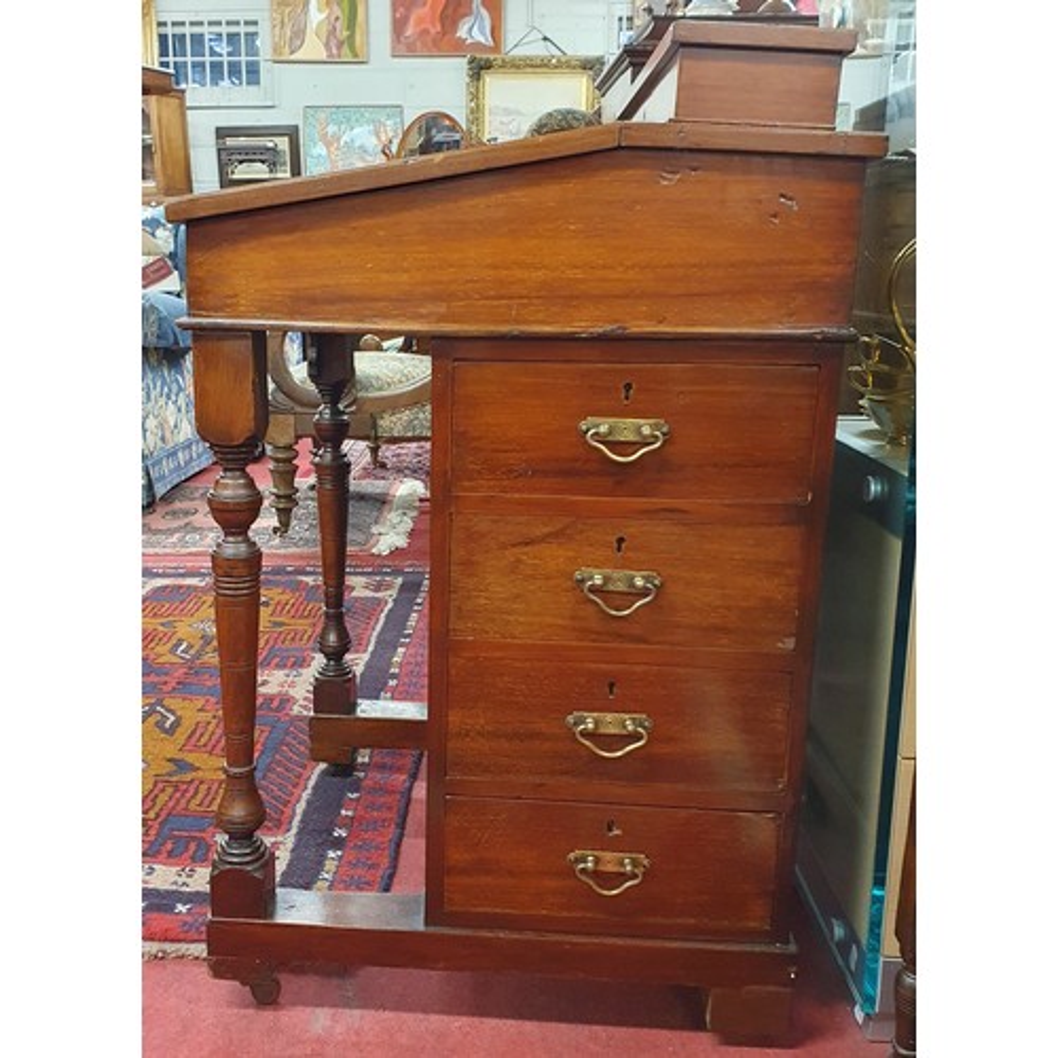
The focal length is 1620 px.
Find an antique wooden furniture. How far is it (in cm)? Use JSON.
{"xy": [559, 536], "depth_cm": 134.9}
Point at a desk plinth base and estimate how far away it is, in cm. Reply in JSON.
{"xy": [420, 944], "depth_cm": 141.9}
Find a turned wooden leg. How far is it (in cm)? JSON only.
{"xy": [238, 608], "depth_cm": 140.8}
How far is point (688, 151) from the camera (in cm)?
126.9
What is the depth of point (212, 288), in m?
1.33
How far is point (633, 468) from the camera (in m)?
1.33
